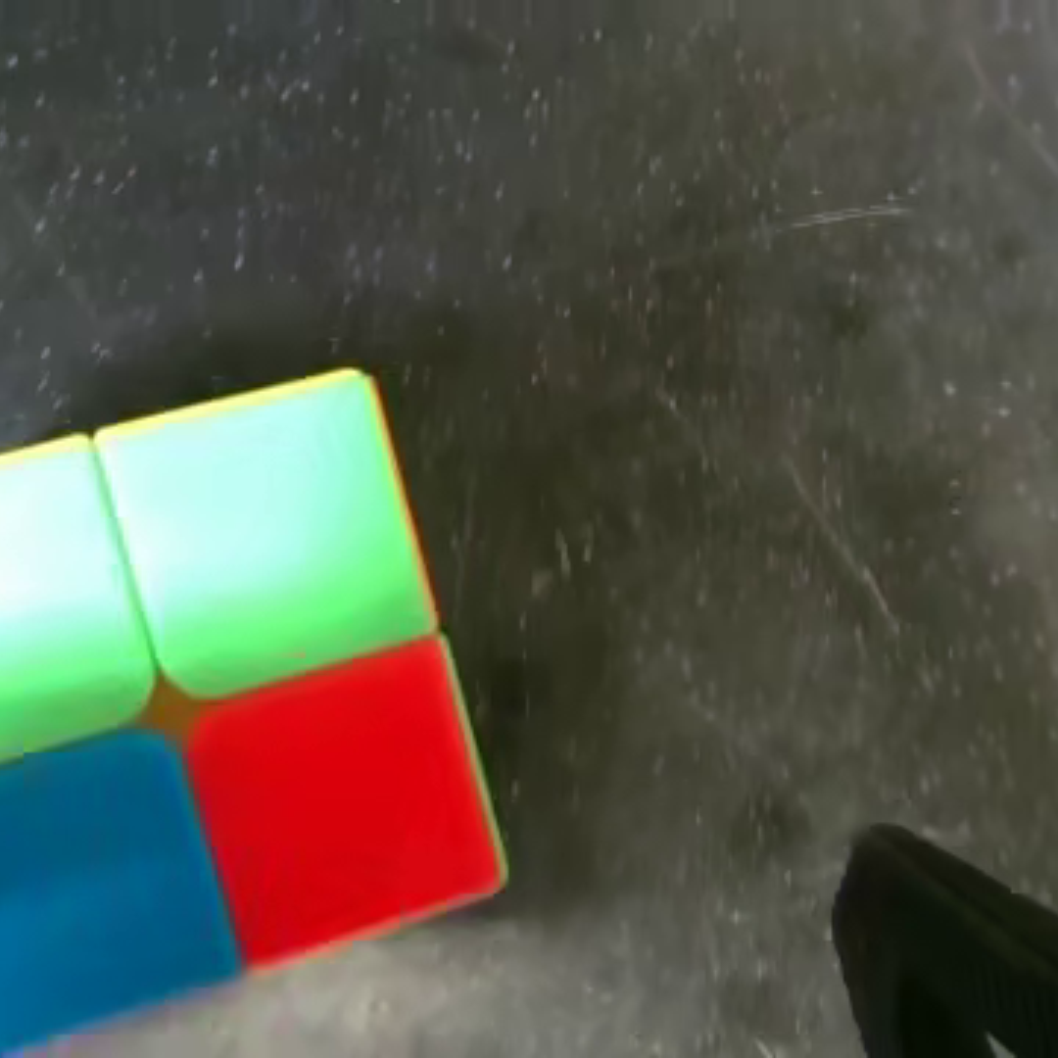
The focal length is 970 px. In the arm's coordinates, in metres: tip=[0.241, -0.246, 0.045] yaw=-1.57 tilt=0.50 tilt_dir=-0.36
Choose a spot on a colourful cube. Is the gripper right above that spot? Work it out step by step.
Colourful cube: at (151, 706)
Where the gripper would land: (397, 833)
Gap right in the image ≈ -0.024 m
Gap up in the image ≈ 0.015 m
Image right, in the arm's axes = (cos(yaw), sin(yaw)) = (cos(-1.57), sin(-1.57)) = (0.001, -1.000)
Image up, in the arm's axes = (-sin(yaw), cos(yaw)) = (1.000, 0.001)
Move = gap right × image right + gap up × image up = -0.024 × (0.001, -1.000) + 0.015 × (1.000, 0.001) = (0.015, 0.024) m
Goal = tip + move = (0.241, -0.246) + (0.015, 0.024) = (0.256, -0.222) m
Distance to move = √(0.015² + 0.024²) = 0.028 m
Lined up (within 0.02 m)? 0.028 ≥ 0.02, so no
